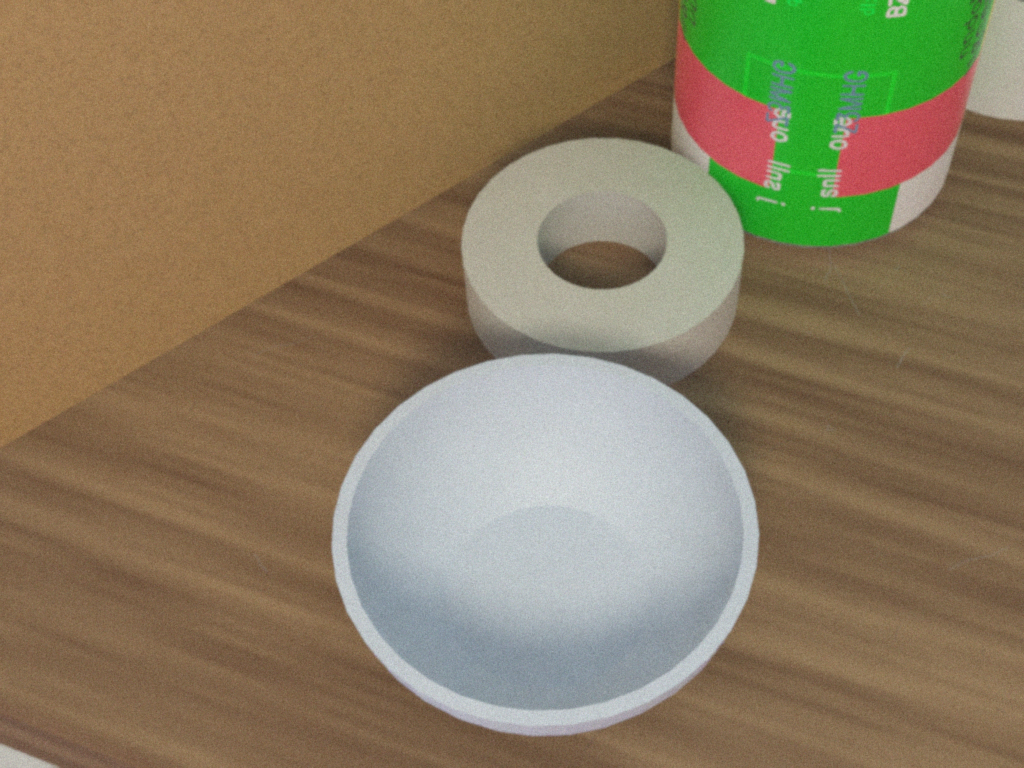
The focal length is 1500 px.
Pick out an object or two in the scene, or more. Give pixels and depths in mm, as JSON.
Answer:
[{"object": "bowl", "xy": [545, 543], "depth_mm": 336}]

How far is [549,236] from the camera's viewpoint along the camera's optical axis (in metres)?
0.381

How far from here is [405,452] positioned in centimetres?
32.6

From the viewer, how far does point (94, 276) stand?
1.130 ft

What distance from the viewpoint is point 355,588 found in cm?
29.8

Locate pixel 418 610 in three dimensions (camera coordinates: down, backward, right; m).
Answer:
(0.049, -0.322, -0.020)

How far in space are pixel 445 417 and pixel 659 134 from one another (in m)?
0.126

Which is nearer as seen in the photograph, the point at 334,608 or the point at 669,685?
the point at 669,685

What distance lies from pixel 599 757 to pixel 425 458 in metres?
0.075

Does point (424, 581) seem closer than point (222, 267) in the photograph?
Yes

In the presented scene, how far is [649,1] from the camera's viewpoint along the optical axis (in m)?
0.407

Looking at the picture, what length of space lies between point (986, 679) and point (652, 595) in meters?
0.072

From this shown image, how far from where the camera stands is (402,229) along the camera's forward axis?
1.305ft

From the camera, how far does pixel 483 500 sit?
34.0cm

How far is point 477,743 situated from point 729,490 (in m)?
0.075

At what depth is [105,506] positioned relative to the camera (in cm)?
35.1

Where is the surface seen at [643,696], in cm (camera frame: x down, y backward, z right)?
(5.9, -28.2, 2.5)

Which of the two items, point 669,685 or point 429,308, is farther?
point 429,308
